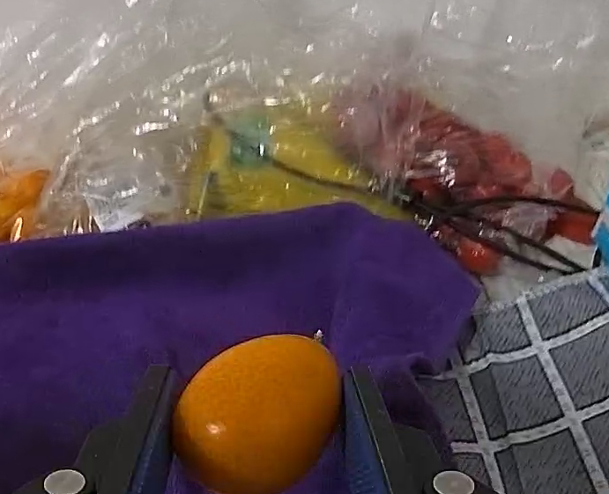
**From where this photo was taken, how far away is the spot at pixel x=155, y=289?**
27.6 centimeters

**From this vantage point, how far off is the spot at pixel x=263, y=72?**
27.7 centimeters

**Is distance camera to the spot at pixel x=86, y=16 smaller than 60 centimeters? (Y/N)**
Y

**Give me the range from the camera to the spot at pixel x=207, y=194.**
30.2 centimeters

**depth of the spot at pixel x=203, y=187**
30.3 centimeters

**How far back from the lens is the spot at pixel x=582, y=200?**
29.3 centimeters

